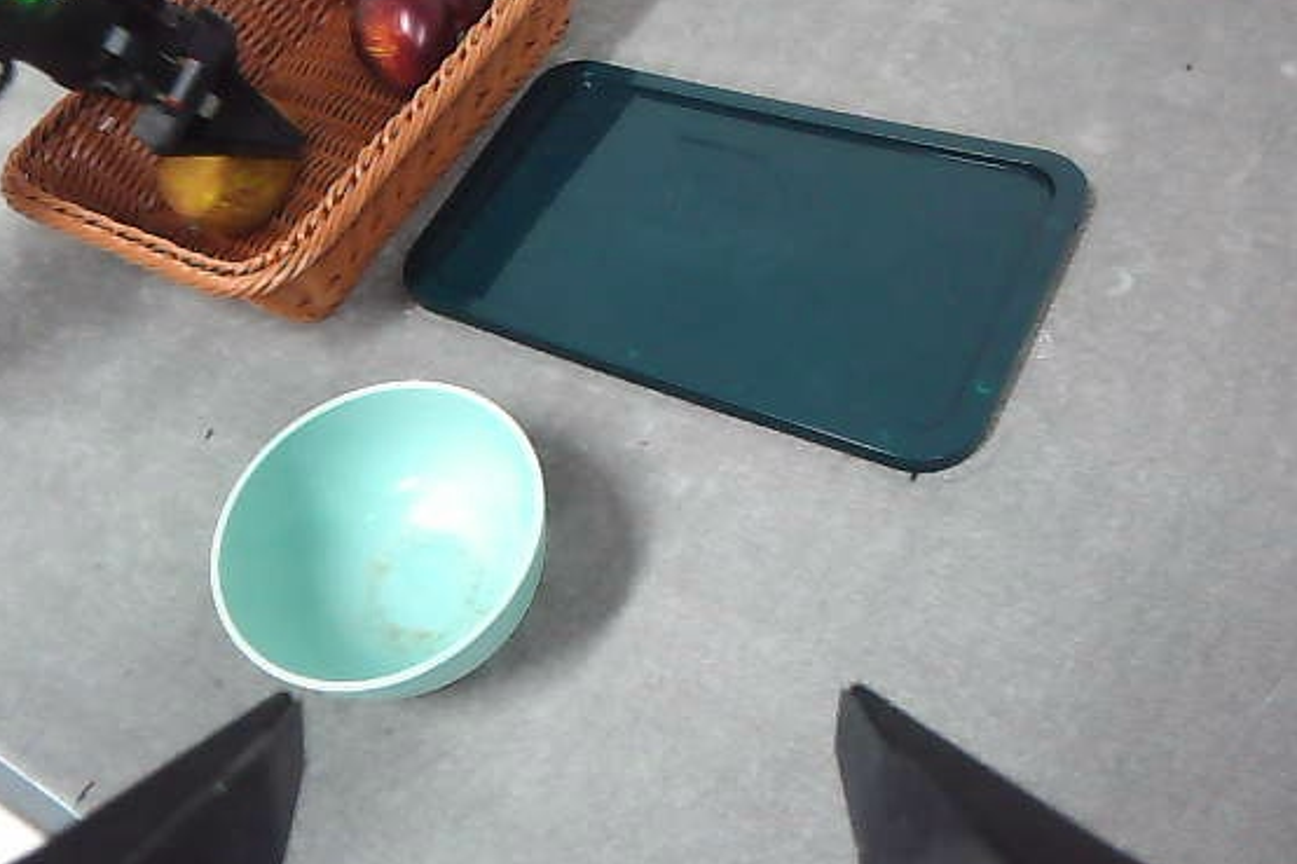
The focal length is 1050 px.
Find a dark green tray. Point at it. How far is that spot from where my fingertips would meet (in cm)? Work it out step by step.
Where the fingertips would meet: at (577, 723), depth ~ 12.3 cm
Dark green tray: at (783, 251), depth ~ 45.0 cm
Forward = object depth - fingertip depth = 45.0 - 12.3 = 32.7 cm
Right of the fingertips ~ 9.0 cm
Down from the fingertips ~ -12.3 cm
Total distance = sqrt(forward**2 + right**2 + down**2) = sqrt(32.7**2 + 9.0**2 + (-12.3)**2) = 36.1 cm
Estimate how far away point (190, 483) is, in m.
0.461
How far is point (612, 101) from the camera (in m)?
0.521
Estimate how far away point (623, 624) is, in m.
0.384
